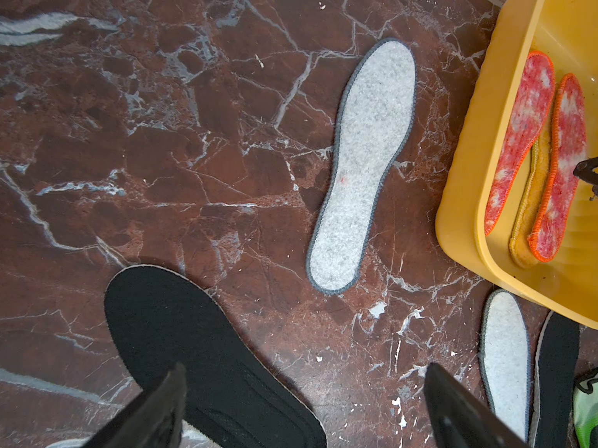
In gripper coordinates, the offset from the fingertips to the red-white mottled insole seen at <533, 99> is 278 mm right, 79 mm up and 290 mm forward.
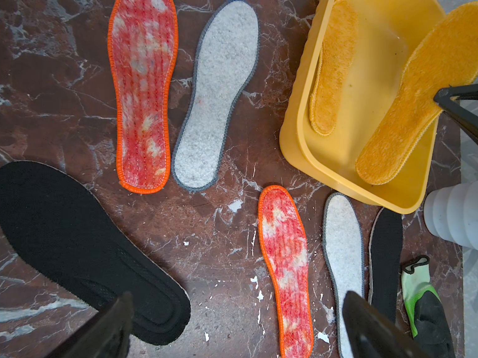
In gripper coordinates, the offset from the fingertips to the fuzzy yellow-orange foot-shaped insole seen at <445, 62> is 276 mm right, 99 mm up and 254 mm forward.
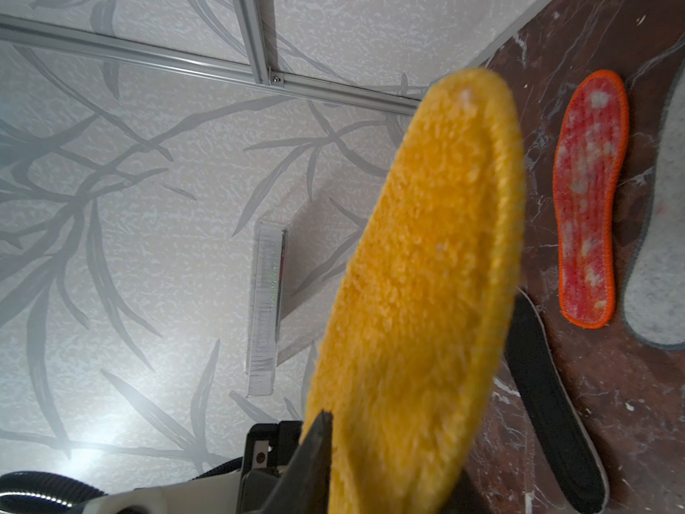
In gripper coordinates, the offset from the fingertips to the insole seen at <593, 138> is 224 mm right, 59 mm up and 253 mm forward.
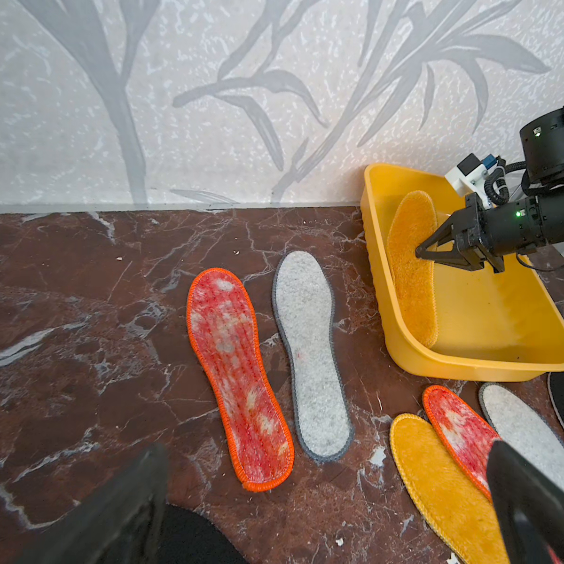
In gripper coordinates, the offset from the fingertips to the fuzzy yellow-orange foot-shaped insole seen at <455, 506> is 121 mm right, 233 mm down and 118 mm forward.
